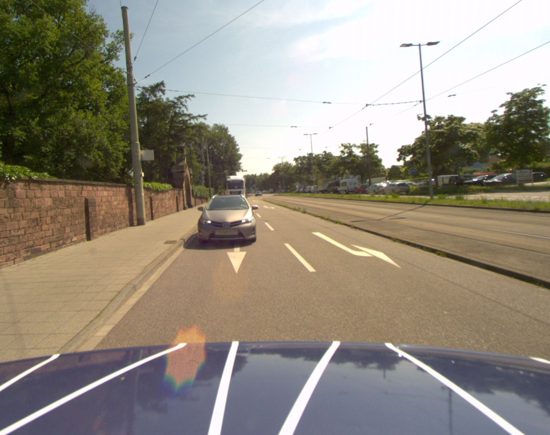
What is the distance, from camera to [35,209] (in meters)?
6.73

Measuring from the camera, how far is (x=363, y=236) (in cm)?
1061

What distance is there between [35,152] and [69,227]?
46.5 feet

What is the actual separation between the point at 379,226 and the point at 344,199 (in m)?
20.3

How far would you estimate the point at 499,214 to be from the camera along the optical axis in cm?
1368

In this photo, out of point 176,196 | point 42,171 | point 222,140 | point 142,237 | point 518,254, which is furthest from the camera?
point 222,140

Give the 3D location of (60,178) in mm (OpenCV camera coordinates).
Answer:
(-12873, -2279, 16122)

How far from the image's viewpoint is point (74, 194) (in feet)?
27.9

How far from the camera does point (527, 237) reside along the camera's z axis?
8.88 m

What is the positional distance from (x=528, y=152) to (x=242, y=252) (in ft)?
121

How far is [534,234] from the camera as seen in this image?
9.24 meters

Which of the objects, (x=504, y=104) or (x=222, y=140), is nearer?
(x=504, y=104)

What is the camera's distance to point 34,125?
1669cm

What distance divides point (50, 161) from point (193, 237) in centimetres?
1275

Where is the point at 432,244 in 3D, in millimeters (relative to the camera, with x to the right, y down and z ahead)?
(4071, 673, 8666)

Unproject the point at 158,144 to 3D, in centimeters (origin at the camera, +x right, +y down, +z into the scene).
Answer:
(-1130, -695, 2687)

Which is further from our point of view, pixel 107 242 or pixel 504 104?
pixel 504 104

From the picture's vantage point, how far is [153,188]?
16.4 m

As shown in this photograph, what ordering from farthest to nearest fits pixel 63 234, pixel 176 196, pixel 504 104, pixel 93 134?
1. pixel 504 104
2. pixel 176 196
3. pixel 93 134
4. pixel 63 234

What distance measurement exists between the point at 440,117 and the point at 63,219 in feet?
128

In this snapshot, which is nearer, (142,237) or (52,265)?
(52,265)

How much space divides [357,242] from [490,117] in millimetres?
32503

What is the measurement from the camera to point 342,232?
465 inches
